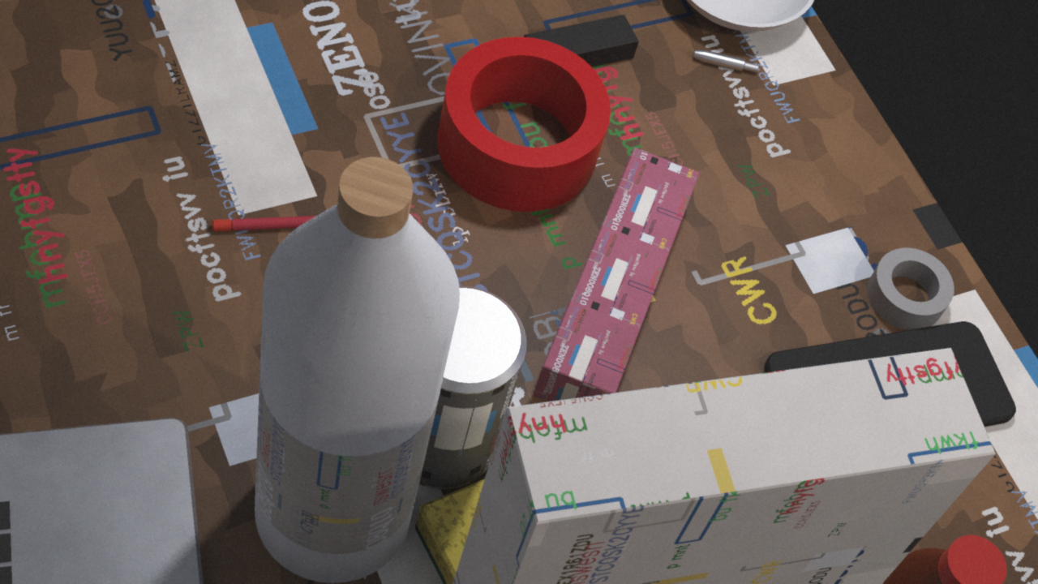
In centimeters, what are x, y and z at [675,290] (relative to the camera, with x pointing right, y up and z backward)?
(10.0, 0.1, -103.4)

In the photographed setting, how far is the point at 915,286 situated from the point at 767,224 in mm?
105

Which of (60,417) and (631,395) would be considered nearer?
(631,395)

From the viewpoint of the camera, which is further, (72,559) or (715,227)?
(715,227)

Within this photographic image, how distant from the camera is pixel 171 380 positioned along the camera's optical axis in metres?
0.944

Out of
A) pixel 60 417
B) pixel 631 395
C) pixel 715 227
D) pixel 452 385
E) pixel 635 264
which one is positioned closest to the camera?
pixel 631 395

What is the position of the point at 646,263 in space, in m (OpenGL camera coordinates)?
(0.079, 0.018, -0.997)

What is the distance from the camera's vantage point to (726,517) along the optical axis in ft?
2.116

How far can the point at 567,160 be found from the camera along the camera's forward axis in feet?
3.334

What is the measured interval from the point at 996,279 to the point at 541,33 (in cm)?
100.3

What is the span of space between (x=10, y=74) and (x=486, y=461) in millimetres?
410

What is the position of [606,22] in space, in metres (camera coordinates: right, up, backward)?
(0.061, 0.188, -1.125)

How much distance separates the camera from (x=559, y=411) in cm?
63.3

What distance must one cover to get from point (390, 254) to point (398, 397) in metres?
0.082

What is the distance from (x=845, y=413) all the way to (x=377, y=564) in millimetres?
334

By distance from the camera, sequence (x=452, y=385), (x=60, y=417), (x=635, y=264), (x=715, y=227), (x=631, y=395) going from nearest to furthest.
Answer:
(x=631, y=395)
(x=452, y=385)
(x=60, y=417)
(x=635, y=264)
(x=715, y=227)

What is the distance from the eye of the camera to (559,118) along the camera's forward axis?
1.093m

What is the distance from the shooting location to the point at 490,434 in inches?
35.01

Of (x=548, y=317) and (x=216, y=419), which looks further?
(x=548, y=317)

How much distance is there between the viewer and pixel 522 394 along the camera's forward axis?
97.5 centimetres

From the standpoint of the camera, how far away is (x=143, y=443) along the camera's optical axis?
907 millimetres

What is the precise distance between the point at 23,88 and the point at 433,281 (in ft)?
1.510

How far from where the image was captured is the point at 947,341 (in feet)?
3.395
